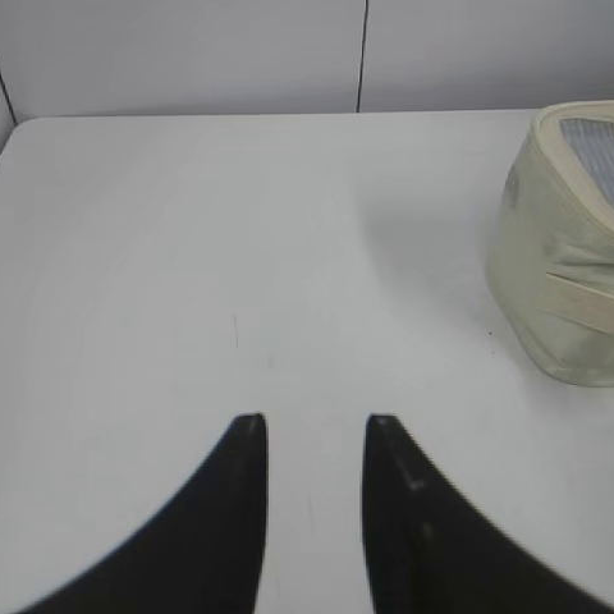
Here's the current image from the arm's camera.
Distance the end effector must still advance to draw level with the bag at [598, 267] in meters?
Close to 0.250 m.
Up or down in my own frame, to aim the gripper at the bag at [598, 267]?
Move down.
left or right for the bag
Right!
